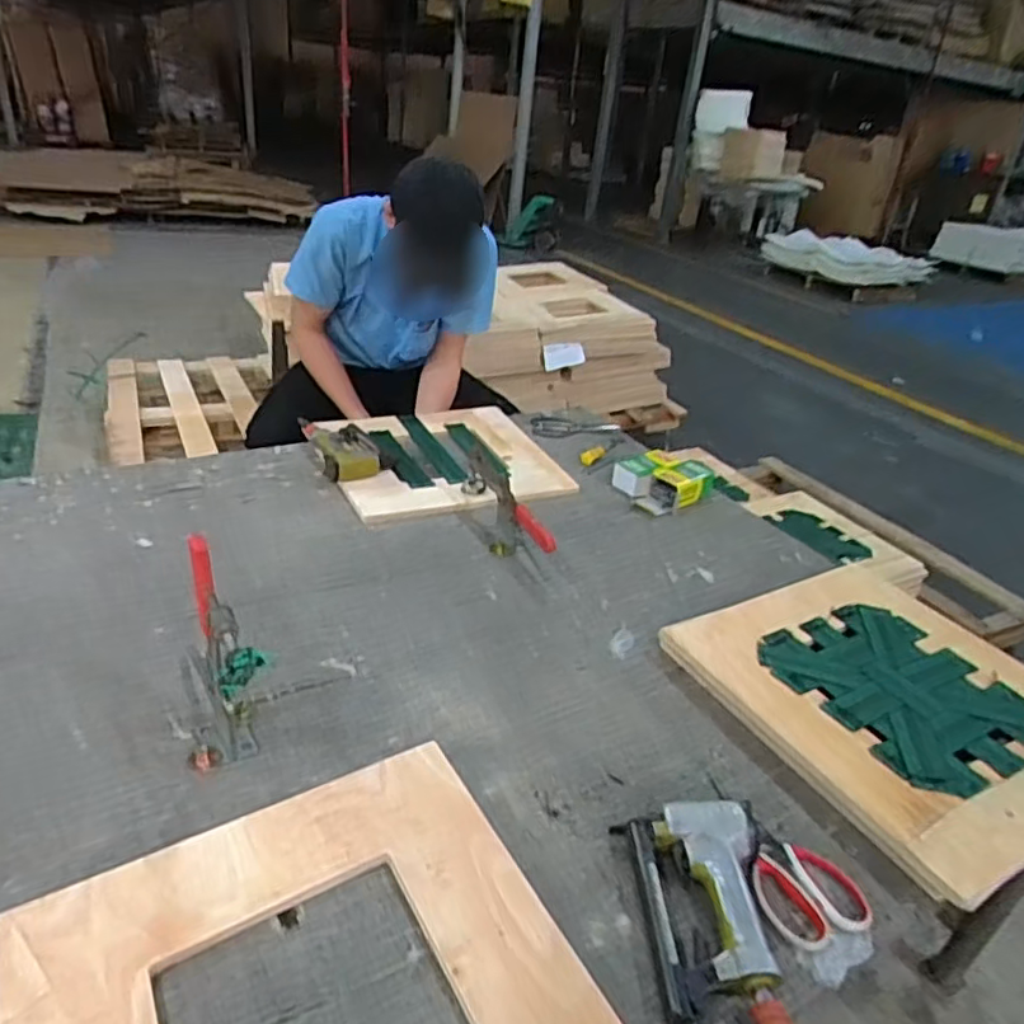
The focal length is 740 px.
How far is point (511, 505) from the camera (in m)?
1.179
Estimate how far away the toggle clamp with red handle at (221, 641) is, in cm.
72.5
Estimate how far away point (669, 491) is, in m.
1.374
